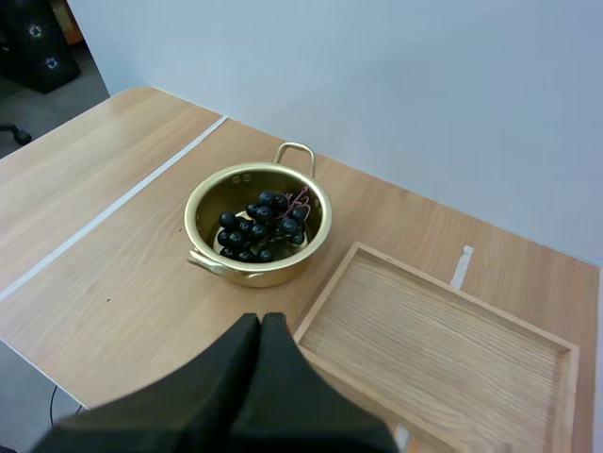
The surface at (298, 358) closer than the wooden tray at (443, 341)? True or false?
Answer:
true
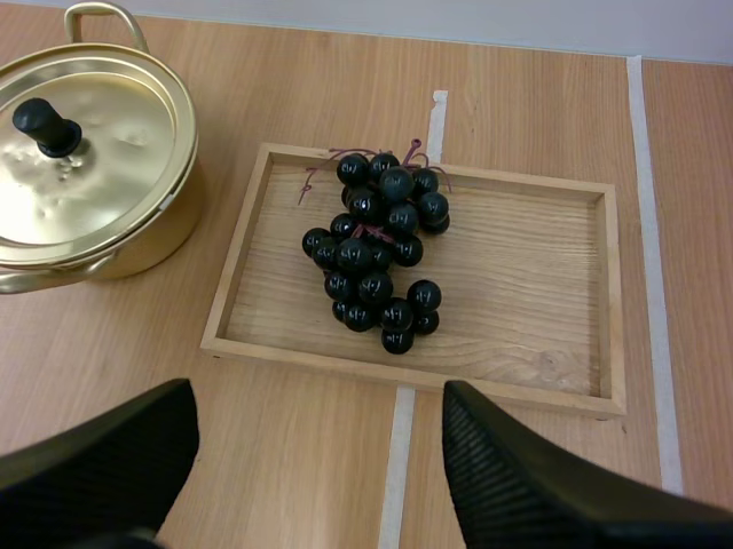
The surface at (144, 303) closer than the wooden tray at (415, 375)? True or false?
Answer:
false
